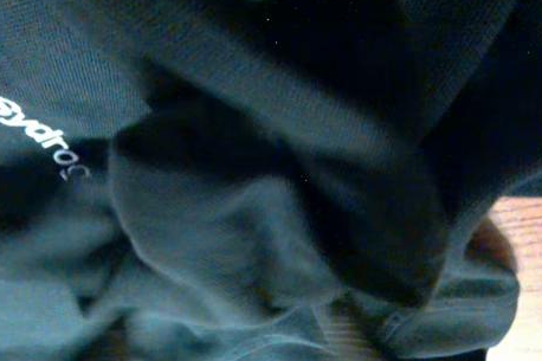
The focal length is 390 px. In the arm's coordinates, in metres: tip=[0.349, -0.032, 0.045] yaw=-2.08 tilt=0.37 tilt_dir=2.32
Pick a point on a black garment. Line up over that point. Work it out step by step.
Black garment: pixel (201, 156)
Where the gripper would land: (250, 188)
Error right in the picture ~ -0.013 m
Error up in the picture ~ 0.025 m
Picture right, in the arm's axes = (cos(yaw), sin(yaw)) = (cos(-2.08), sin(-2.08)) = (-0.487, -0.873)
Picture up, in the arm's axes = (-sin(yaw), cos(yaw)) = (0.873, -0.487)
Move = error right * picture right + error up * picture up = -0.013 * (-0.487, -0.873) + 0.025 * (0.873, -0.487) = (0.028, -0.001) m
Target = tip + move = (0.349, -0.032) + (0.028, -0.001) = (0.377, -0.033) m
Distance to move = sqrt(0.028**2 + (-0.001)**2) = 0.028 m
Lined up to begin with (within 0.02 m)? 0.028 >= 0.02, so no
